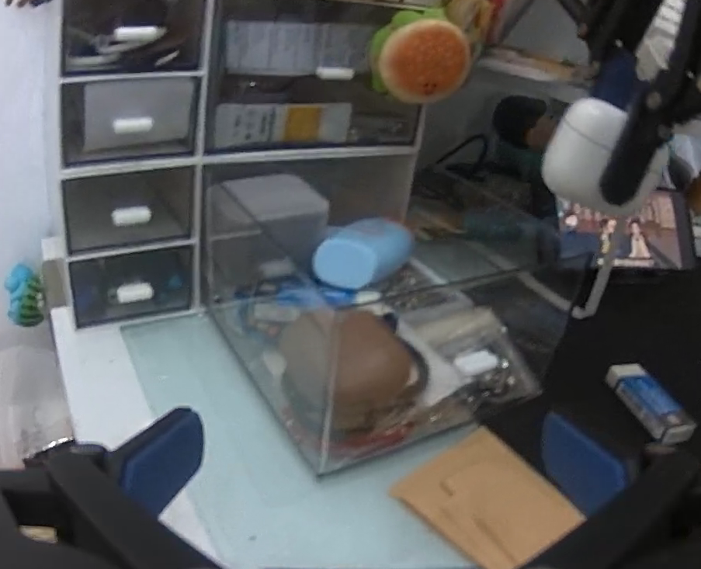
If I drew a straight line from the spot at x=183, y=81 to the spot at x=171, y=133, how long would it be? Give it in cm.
2.7 cm
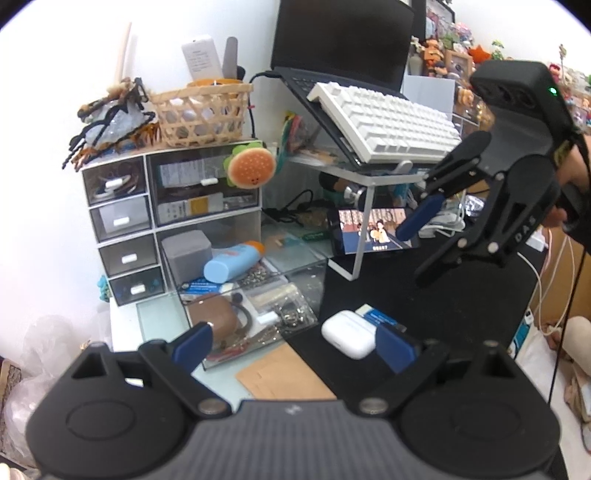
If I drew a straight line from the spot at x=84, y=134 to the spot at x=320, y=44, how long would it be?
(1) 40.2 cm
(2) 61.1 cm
(1) 40.2 cm
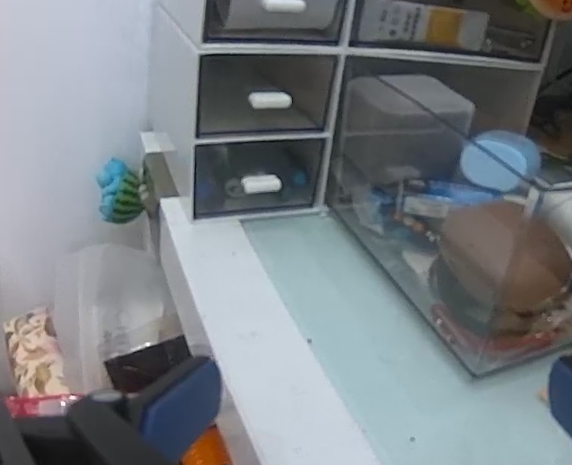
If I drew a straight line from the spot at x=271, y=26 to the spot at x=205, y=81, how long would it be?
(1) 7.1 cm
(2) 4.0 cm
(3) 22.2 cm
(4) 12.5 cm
(2) 4.0 cm
